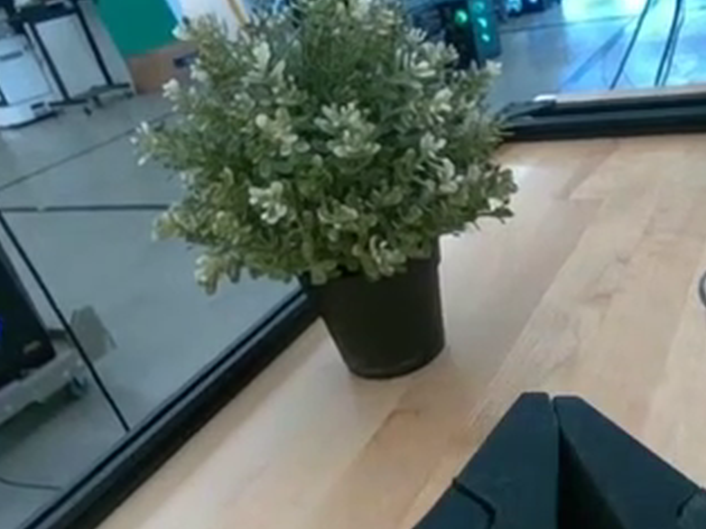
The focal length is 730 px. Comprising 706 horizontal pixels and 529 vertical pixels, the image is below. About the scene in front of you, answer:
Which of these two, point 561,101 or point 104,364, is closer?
point 561,101

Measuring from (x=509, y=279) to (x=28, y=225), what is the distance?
4.25 metres

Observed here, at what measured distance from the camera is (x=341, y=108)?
34.2cm

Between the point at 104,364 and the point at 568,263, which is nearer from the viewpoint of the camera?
the point at 568,263

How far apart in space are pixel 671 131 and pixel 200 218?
522mm

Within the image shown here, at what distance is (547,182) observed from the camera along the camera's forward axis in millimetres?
666

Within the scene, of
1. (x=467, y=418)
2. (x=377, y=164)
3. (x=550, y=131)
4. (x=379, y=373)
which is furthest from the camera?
(x=550, y=131)

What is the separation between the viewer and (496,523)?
2.56 inches

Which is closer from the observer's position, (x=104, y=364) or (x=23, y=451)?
(x=23, y=451)

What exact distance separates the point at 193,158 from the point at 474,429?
0.20 meters

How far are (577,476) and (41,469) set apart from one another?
228.7 cm

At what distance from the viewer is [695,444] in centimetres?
31.8

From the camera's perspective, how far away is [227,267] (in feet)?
1.18

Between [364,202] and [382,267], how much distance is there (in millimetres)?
32

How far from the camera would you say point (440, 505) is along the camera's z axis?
0.231ft

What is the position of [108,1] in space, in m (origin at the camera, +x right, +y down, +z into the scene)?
(-1.619, -1.787, 5.438)

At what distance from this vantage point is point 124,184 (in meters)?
4.44

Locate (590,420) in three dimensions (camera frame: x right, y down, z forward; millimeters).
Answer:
(31, 21, 91)

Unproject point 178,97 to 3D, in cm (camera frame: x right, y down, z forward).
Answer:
(-8.7, -8.5, 40.2)

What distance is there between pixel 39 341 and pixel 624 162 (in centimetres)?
226.4

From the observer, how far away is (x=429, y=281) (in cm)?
42.2

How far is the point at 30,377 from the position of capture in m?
2.43

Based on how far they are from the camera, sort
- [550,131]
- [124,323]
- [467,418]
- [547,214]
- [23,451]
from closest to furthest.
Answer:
[467,418] → [547,214] → [550,131] → [23,451] → [124,323]
